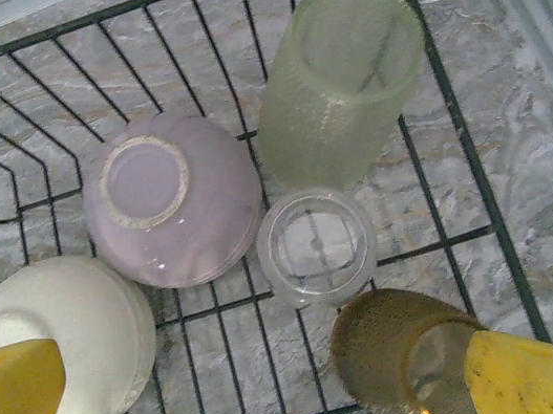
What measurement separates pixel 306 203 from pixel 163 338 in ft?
0.55

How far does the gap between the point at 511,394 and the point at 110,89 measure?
33.2 cm

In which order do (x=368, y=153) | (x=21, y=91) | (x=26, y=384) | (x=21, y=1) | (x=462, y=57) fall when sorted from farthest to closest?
(x=21, y=1)
(x=21, y=91)
(x=462, y=57)
(x=368, y=153)
(x=26, y=384)

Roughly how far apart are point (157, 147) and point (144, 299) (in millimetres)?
110

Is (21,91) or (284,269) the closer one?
(284,269)

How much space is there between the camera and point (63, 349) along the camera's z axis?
21.2 cm

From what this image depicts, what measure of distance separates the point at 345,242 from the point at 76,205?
0.737ft

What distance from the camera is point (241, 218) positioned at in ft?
0.79

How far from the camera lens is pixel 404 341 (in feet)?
0.60

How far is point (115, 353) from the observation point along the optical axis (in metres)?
0.23

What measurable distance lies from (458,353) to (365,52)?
0.14 m

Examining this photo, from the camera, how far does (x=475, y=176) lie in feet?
0.59

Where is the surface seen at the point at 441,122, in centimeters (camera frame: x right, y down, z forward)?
(11.9, -6.2, 29.9)

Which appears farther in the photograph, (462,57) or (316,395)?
(462,57)

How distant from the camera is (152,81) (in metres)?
0.32

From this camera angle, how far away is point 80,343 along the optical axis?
21.7cm

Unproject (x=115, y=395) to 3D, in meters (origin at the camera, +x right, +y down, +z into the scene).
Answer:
(-0.092, 0.109, 0.232)

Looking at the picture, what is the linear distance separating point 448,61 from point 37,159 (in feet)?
1.04

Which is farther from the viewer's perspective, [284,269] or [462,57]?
[462,57]

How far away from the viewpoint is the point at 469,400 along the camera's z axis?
0.17 meters

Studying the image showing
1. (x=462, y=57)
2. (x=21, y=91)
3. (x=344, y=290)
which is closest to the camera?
(x=344, y=290)

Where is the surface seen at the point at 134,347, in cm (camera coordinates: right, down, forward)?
(-8.5, 8.4, 24.2)

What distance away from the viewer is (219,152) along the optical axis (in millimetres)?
234
